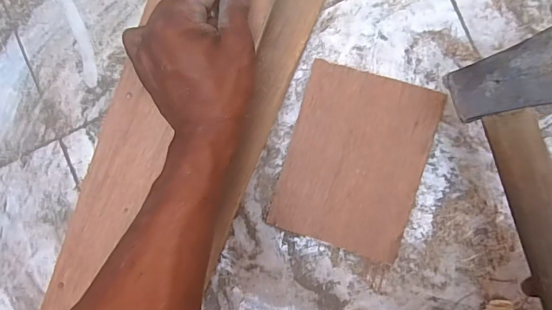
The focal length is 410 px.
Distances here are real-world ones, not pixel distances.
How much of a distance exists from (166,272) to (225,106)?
4.56 inches

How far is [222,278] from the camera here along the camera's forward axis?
15.77 inches

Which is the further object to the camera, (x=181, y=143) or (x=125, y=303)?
(x=181, y=143)

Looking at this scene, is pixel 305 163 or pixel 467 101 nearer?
pixel 467 101

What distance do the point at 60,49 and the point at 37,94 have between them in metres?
0.05

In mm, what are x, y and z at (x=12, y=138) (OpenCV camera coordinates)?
(-274, -17, 428)

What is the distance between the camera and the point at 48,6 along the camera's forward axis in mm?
417

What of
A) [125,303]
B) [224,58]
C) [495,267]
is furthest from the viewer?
[495,267]

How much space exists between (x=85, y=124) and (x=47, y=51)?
8.5 centimetres

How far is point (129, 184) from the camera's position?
1.144 ft

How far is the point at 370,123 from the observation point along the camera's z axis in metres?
0.36

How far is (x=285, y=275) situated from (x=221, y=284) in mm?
65

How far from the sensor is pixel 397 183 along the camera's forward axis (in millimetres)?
362

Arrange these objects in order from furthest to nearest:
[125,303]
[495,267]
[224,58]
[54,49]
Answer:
[54,49] → [495,267] → [224,58] → [125,303]

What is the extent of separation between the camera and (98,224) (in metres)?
0.35

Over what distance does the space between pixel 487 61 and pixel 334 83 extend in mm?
126

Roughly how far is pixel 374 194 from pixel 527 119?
0.437 ft

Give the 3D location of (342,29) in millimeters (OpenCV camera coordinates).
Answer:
(61, -115, 378)

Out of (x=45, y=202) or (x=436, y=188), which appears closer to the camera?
(x=436, y=188)

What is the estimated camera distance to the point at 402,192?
0.36 m

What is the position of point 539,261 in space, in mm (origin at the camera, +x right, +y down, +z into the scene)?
(177, 71, 276)

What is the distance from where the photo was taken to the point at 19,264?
0.43 m

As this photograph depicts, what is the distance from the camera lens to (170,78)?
28.3 cm
